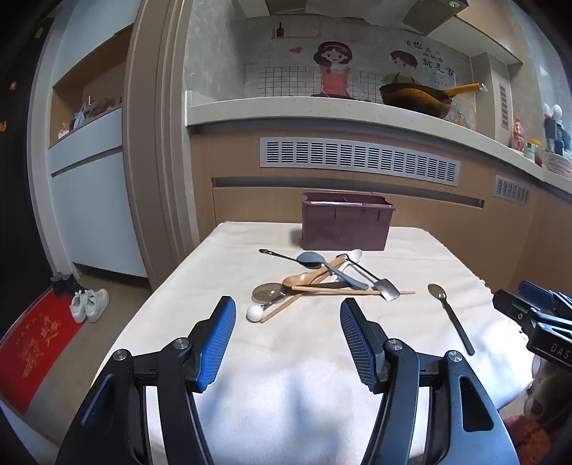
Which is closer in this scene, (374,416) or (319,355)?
(374,416)

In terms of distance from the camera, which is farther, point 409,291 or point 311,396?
point 409,291

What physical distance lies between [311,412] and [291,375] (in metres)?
0.047

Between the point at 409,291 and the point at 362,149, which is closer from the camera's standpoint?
the point at 409,291

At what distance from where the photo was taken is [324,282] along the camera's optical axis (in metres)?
0.349

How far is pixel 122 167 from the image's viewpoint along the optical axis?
76.1 cm

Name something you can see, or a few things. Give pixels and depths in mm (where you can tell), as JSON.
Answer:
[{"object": "maroon utensil box", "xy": [345, 225], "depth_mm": 420}, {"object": "red mat", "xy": [36, 343]}, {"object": "dark pan", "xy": [418, 98], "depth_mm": 555}]

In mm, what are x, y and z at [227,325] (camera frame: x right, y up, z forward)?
(-30, -43, 104)

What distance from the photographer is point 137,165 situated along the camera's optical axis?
0.442m

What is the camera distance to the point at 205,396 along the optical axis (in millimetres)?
162

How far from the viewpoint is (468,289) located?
0.301 metres

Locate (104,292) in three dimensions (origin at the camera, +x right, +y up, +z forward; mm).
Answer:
(-1008, -280, 883)

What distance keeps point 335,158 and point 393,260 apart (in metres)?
0.291

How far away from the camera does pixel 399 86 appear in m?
0.573

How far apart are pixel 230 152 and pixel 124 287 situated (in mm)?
1097

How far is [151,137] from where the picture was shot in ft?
1.345

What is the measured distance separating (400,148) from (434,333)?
18.41 inches

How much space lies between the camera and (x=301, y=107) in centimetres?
45.6
